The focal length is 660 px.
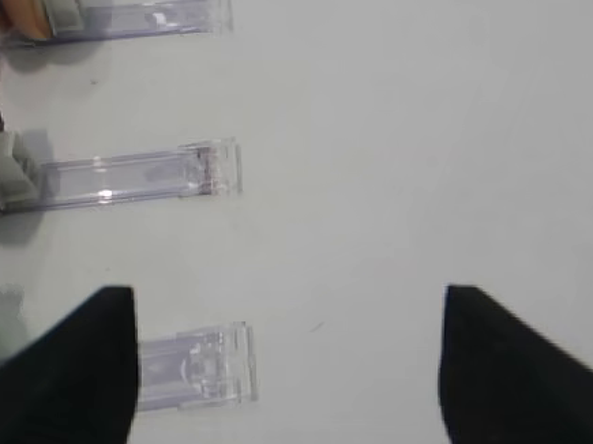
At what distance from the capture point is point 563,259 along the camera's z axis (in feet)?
1.19

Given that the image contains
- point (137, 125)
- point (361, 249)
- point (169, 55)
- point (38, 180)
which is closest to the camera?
point (361, 249)

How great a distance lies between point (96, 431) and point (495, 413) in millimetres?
58

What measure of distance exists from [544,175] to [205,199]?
202 mm

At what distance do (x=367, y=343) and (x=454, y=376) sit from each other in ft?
0.75

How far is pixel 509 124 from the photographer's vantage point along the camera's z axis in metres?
0.42

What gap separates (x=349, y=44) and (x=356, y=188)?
12.7 cm

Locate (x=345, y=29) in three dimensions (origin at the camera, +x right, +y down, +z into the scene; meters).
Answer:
(0.035, -0.139, 0.475)

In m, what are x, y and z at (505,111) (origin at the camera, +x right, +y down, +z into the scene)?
(0.133, -0.071, 0.425)

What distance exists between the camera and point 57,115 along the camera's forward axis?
43.7 cm

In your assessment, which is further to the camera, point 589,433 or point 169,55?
point 169,55

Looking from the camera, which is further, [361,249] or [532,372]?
[361,249]

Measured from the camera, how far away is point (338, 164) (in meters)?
0.41

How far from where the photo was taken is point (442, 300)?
1.156ft

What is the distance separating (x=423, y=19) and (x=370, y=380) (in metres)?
0.27

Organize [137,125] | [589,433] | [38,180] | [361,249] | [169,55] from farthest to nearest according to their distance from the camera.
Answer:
[169,55], [137,125], [38,180], [361,249], [589,433]

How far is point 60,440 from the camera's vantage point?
86 millimetres

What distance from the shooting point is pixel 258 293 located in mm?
358

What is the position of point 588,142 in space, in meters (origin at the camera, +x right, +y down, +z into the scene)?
(0.178, -0.049, 0.408)

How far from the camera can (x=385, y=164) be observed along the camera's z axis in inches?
15.93

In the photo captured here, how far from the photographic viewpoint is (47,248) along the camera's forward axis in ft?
1.25

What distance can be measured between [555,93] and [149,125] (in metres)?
0.26

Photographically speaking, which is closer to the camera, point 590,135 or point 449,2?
point 590,135
